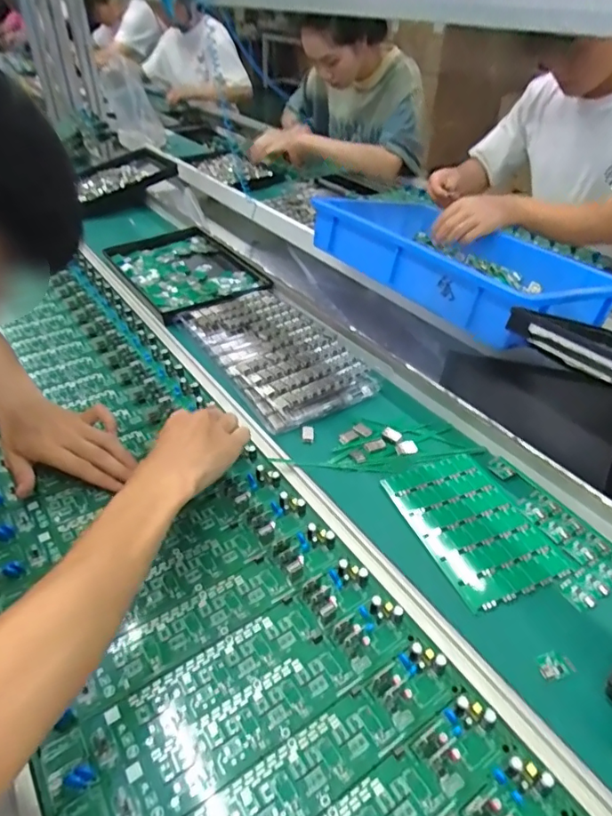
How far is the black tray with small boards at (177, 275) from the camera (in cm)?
93.5
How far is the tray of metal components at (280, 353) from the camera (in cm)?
72.6
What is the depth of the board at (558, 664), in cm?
40.6
